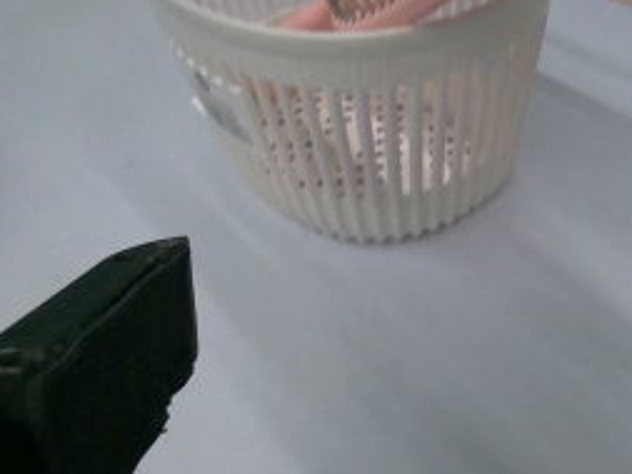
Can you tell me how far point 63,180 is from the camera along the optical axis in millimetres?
278

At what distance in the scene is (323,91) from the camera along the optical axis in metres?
0.158

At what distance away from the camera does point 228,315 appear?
0.216 m

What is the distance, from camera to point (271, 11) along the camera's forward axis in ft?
0.921

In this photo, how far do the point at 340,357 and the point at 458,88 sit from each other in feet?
0.334

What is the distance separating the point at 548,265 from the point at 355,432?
0.313ft

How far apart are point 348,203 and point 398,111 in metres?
0.047

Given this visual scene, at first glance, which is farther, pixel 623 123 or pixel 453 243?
pixel 623 123

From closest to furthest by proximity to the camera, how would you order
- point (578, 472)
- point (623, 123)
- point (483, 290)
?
point (578, 472) → point (483, 290) → point (623, 123)

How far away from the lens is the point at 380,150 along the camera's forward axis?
18.3cm

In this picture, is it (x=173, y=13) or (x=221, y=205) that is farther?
(x=221, y=205)

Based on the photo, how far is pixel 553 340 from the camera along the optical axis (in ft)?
0.603

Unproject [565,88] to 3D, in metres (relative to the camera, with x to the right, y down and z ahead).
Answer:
(0.128, -0.076, 0.260)

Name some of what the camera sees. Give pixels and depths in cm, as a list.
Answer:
- basket (358, 103): 15.9 cm

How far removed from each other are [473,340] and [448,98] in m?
0.086

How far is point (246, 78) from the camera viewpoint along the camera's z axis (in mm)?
170

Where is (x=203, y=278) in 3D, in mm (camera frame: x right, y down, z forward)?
(-44, 16, 229)

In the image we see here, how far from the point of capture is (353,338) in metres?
0.200
